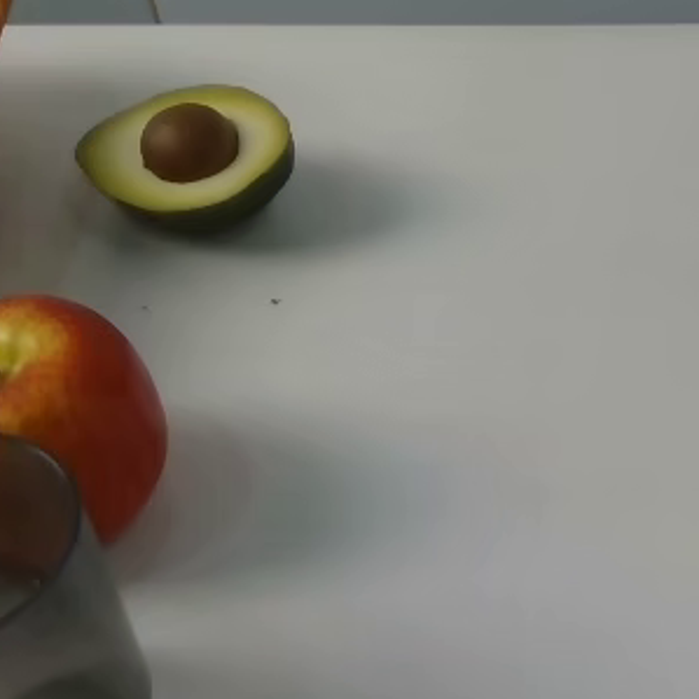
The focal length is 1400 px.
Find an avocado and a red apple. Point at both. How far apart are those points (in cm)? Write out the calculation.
Avocado: at (192, 160), depth ≈ 54.1 cm
Red apple: at (45, 372), depth ≈ 42.0 cm
Difference in the image plane ≈ 8.8 cm
Depth difference = 54.1 - 42.0 = 12.1 cm
Distance = √(difference in the image plane² + depth difference²) = √(8.8² + 12.1²) = 15.0 cm
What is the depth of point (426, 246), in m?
0.560
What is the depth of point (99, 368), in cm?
42.8
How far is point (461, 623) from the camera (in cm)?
44.1
